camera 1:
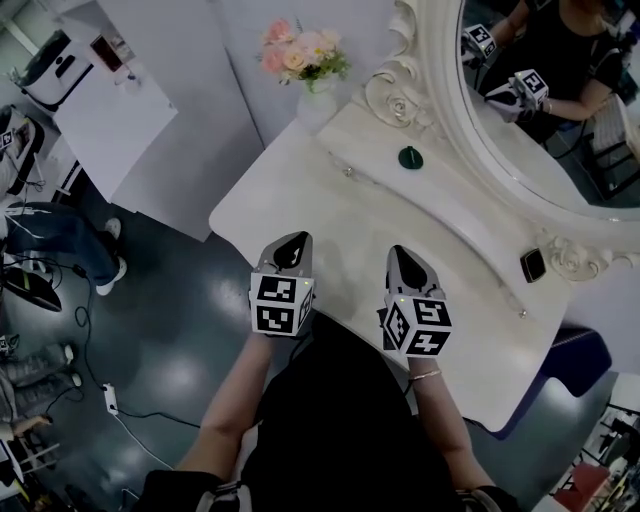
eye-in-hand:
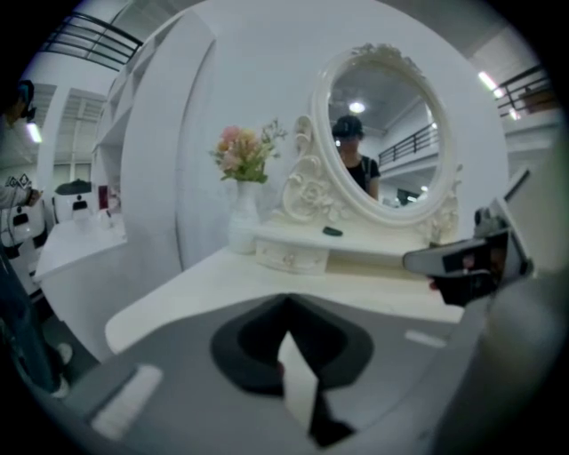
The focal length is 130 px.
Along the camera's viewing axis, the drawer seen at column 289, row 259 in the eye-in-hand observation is 29 cm out.
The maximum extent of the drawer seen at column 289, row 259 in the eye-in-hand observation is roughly 17 cm.
